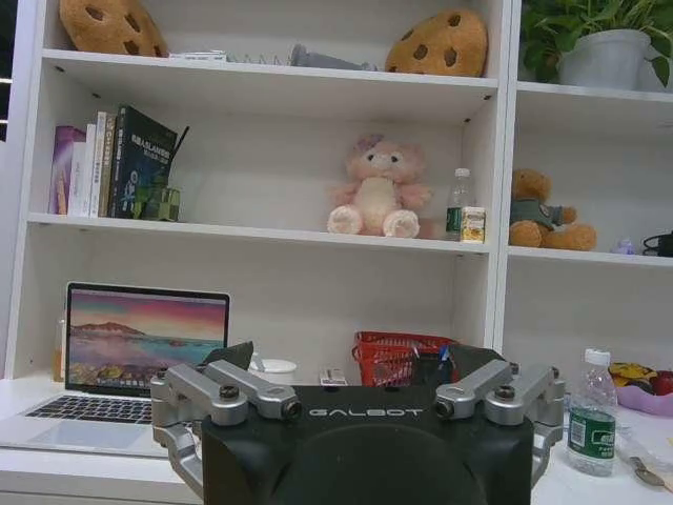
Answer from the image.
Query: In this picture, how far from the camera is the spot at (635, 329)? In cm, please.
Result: About 108.1 cm.
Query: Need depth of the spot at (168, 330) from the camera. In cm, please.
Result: 75.5 cm, roughly.
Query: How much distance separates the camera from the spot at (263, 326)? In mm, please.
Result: The spot at (263, 326) sits about 1083 mm away.
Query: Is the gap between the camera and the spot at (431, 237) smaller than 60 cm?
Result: No.
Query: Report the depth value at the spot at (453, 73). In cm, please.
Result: The depth is 93.1 cm.
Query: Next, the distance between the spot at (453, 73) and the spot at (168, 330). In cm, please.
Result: Straight line: 81.8 cm.
